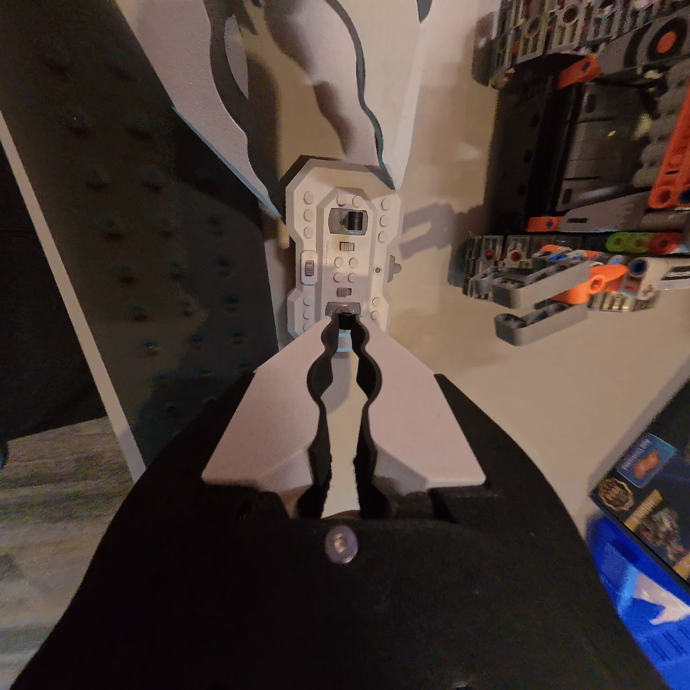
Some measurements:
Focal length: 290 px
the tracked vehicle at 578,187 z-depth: 15.3 cm
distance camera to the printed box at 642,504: 28.8 cm
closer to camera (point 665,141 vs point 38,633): point 665,141
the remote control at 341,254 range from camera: 15.7 cm
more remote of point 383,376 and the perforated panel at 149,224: the perforated panel at 149,224
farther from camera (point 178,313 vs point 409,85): point 178,313
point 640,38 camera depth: 11.1 cm
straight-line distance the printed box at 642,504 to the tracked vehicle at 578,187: 32.7 cm
